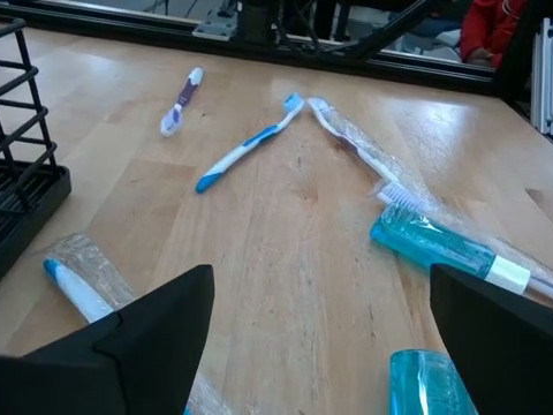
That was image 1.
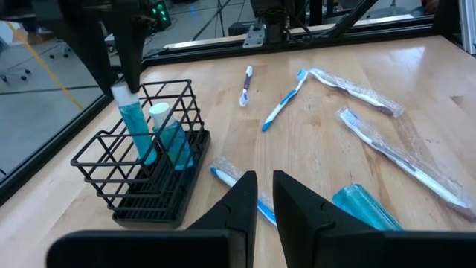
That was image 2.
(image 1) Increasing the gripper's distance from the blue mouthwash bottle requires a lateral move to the left.
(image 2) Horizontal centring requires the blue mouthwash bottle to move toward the right.
